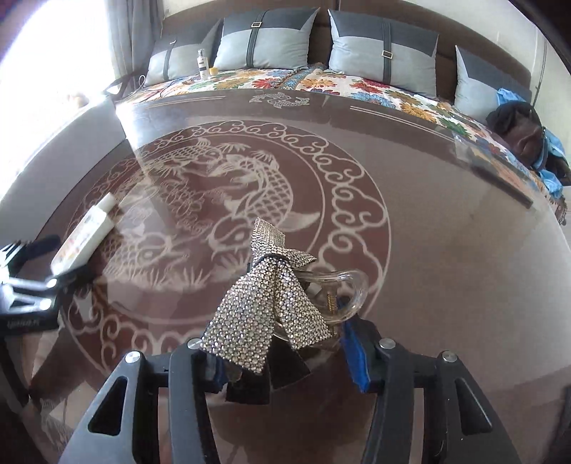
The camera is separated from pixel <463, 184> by 20.4 cm.
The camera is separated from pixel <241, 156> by 21.6 cm.
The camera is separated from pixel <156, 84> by 97.5 cm.
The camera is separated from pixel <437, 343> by 10.7 cm.
